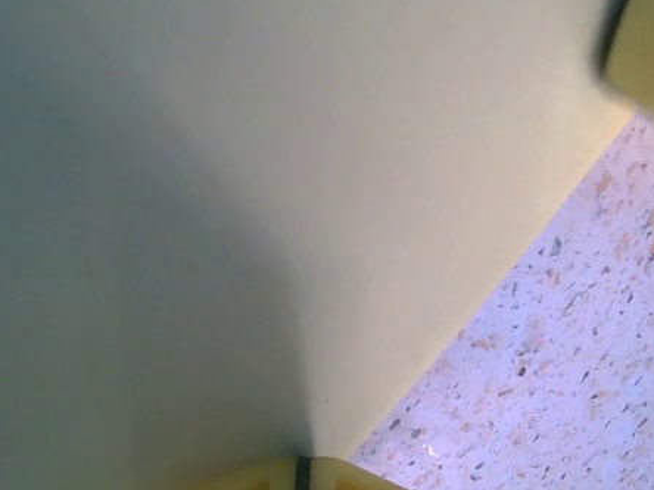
The distance from the camera to the spot at pixel (566, 217) comes out to 4.0 inches.
The distance from the camera to the spot at pixel (570, 219) comes out to 4.1 inches.
The distance from the camera to the spot at pixel (61, 346) comes out to 2.5 inches.
The distance from the camera to the spot at pixel (454, 333) comes out to 3.9 inches.
The distance from the camera to the spot at pixel (339, 149) comes out to 2.9 inches.
The distance from the camera to the spot at pixel (597, 90) comes out to 3.7 inches.
